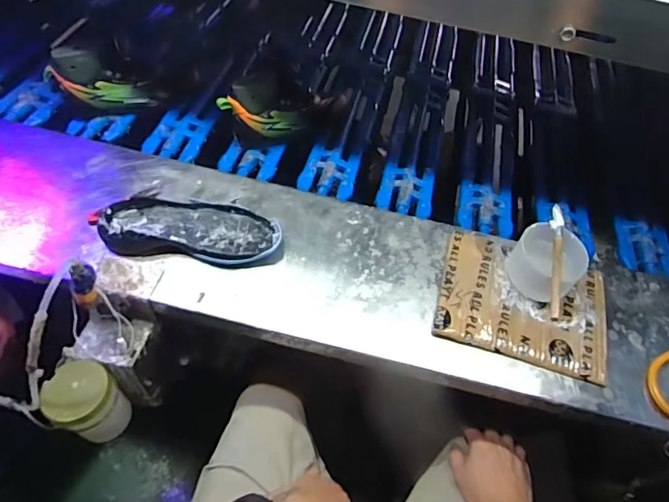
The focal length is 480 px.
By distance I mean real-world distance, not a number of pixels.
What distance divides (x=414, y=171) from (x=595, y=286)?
1.172ft

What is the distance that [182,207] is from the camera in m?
0.715

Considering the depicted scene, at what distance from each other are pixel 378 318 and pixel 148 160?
45.4 cm

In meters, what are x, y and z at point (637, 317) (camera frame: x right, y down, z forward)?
(0.450, 0.096, 0.698)

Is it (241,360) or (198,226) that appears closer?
(198,226)

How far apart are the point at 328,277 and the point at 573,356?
352 mm

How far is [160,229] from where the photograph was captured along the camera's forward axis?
2.263 feet

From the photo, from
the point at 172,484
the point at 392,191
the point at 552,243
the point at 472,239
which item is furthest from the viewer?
the point at 172,484

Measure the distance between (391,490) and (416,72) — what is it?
3.459 feet

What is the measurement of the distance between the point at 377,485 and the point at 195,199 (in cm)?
97.0

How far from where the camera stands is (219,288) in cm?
67.6

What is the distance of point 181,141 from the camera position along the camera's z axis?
0.865 metres

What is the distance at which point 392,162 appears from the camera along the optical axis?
89.3 centimetres

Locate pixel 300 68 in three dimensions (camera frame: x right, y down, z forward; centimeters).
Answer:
(-7.3, -39.8, 100.4)

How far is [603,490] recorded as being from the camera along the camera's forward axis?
0.979 m

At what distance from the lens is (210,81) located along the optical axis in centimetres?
93.8

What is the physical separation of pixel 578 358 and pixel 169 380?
1016 millimetres

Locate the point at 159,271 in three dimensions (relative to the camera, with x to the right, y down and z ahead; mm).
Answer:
(-238, 25, 681)

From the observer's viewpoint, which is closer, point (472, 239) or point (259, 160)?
point (472, 239)

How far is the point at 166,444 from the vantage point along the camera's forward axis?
128.8cm

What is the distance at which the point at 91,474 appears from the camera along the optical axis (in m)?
1.231

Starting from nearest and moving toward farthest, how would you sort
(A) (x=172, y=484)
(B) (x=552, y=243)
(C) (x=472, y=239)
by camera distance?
(B) (x=552, y=243) → (C) (x=472, y=239) → (A) (x=172, y=484)

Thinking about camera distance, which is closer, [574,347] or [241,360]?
[574,347]
